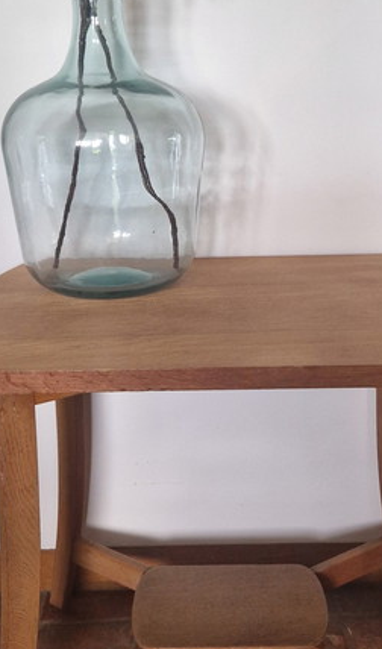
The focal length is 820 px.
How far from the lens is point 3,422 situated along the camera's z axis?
1033 millimetres

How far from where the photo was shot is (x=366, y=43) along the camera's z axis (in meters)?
1.33

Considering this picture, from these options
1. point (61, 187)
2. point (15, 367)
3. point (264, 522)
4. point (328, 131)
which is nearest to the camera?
point (15, 367)

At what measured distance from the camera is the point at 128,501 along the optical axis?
5.32ft

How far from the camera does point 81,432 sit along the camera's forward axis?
59.5 inches

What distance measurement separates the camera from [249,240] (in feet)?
4.75

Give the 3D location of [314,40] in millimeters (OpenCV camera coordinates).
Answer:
(206, -474, 1326)

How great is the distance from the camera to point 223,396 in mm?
1547

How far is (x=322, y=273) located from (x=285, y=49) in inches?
15.3

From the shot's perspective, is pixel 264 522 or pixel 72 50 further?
pixel 264 522

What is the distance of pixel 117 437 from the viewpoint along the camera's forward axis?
1.58 meters

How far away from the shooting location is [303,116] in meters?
1.37

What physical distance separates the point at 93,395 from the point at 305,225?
0.51 meters

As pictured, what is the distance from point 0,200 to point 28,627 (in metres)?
0.69

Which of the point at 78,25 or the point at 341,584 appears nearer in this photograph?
the point at 78,25

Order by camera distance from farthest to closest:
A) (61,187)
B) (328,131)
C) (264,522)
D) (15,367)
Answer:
(264,522)
(328,131)
(61,187)
(15,367)

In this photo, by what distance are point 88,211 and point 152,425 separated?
52cm

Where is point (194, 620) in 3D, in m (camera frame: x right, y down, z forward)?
(0.01, 0.43, 1.25)

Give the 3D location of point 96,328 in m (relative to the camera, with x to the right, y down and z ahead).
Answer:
(-0.12, 0.00, 1.05)

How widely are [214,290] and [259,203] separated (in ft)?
0.96

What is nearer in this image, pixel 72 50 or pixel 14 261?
pixel 72 50

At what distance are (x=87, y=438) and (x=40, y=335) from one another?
567 millimetres

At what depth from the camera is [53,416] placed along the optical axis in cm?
157
